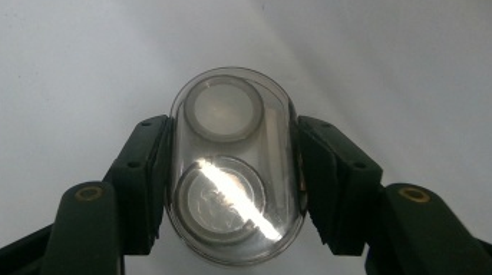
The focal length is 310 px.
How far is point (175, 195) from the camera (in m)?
0.079
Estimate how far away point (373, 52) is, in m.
0.147
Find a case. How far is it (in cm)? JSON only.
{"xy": [234, 166], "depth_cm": 8.0}
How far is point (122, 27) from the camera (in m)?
0.147
